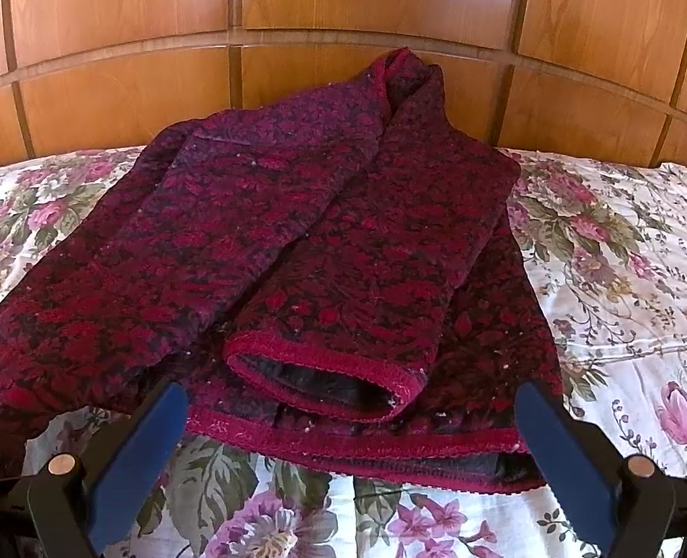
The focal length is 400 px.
Out of the dark red jacket located at x=317, y=239 and the flowery bedspread located at x=672, y=291, the one further from the camera is the flowery bedspread.
The distance from the camera to the spot at x=537, y=244 comes out to 0.377 metres.
The distance from the camera to the spot at x=661, y=97 comes out to 0.531 metres.
